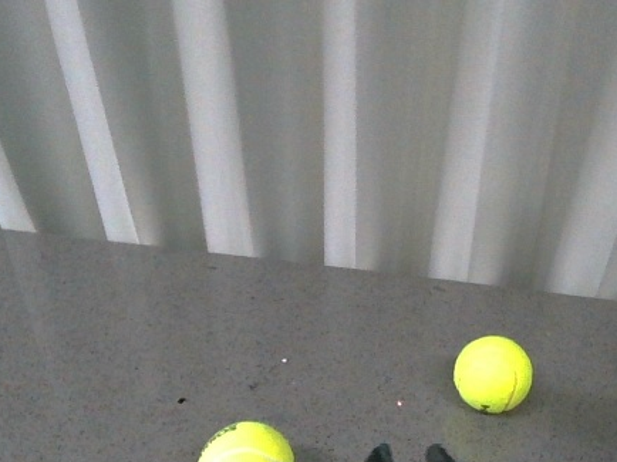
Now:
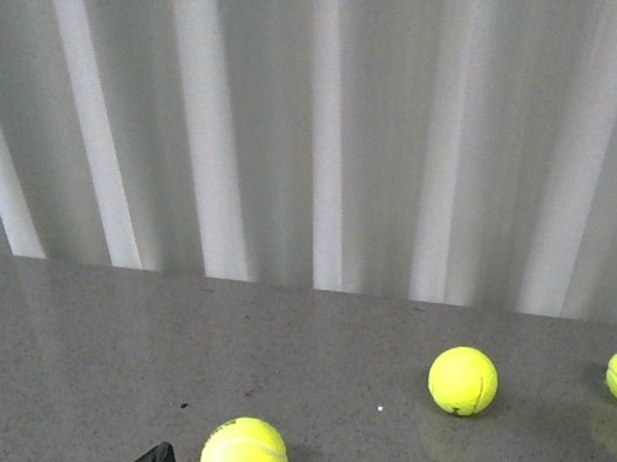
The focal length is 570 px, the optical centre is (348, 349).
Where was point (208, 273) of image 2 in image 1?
[210, 248]
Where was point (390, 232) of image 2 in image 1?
[409, 203]
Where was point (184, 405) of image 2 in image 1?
[181, 400]
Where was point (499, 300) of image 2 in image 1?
[528, 279]
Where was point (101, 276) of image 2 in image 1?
[95, 252]
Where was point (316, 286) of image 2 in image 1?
[327, 262]
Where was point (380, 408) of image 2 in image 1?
[399, 404]
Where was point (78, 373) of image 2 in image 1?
[66, 362]
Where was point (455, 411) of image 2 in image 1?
[484, 408]
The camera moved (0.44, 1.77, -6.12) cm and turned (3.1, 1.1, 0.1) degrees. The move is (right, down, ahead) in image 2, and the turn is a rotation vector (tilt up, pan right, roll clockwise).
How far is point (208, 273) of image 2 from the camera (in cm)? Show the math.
In image 1: (210, 248)
Lens distortion: small
Corrected for the turn = (210, 248) rotated by (-3.1, -1.1, -0.1) degrees = (199, 279)
Parallax in x = 199 - 208 = -9 px, too small to triangulate
Depth ≈ 80.7 cm
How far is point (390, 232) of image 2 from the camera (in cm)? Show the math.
In image 1: (409, 203)
Lens distortion: small
Corrected for the turn = (409, 203) rotated by (-3.1, -1.1, -0.1) degrees = (397, 236)
Parallax in x = 397 - 390 = 7 px, too small to triangulate
Depth ≈ 73.7 cm
